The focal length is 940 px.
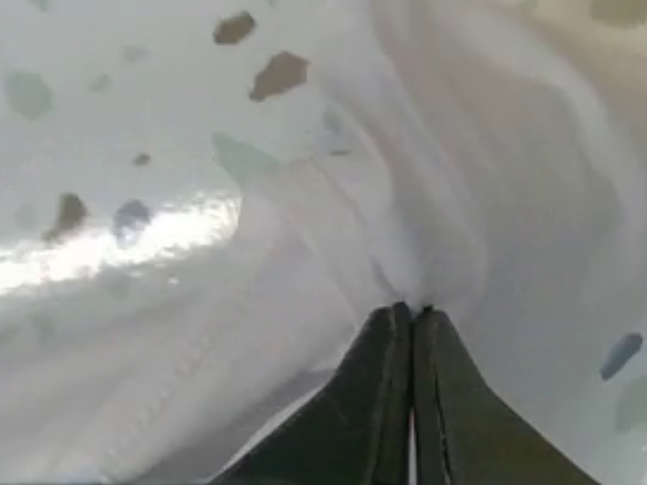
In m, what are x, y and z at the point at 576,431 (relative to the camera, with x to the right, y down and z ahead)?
(0.074, 0.055, 0.269)

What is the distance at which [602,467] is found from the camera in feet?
0.88

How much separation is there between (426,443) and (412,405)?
0.01 metres

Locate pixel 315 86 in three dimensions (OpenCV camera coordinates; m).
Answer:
(-0.002, -0.047, 0.284)

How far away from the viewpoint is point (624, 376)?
0.873 feet

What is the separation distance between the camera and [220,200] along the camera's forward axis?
0.29 m

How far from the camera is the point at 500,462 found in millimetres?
85

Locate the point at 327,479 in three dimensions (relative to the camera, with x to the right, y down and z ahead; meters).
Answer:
(0.000, 0.021, 0.082)

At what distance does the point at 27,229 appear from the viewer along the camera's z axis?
305 mm

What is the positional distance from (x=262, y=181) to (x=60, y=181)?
2.60 inches

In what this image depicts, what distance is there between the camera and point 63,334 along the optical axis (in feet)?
0.99

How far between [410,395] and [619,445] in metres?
0.18

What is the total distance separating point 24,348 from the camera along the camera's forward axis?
1.005 ft

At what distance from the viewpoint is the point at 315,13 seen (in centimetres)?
28.4

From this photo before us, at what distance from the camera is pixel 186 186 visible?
0.963ft
